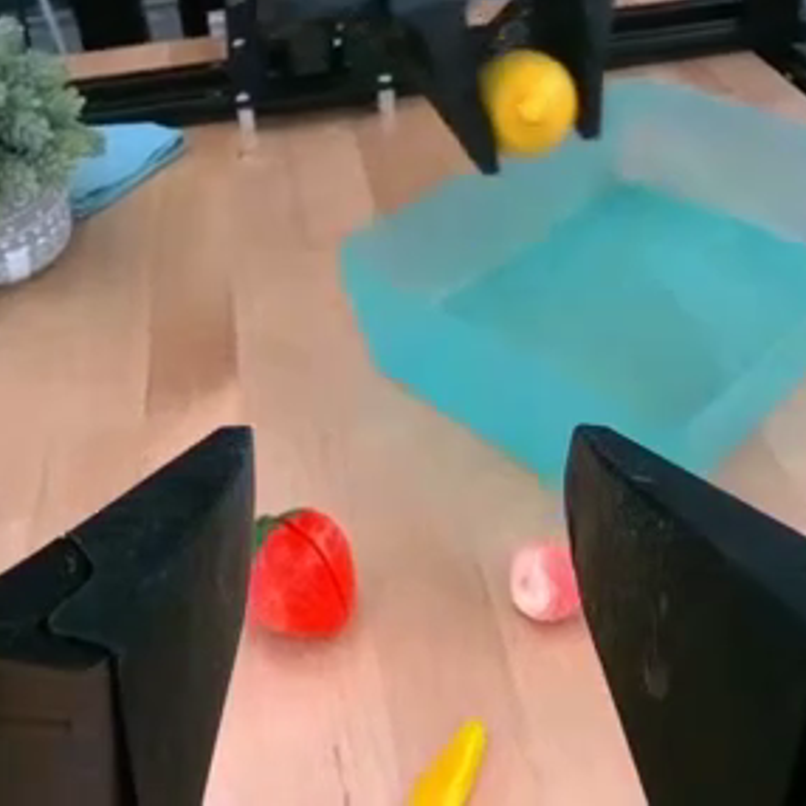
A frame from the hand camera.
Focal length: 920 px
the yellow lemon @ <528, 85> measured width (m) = 0.03
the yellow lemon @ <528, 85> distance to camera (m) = 0.36
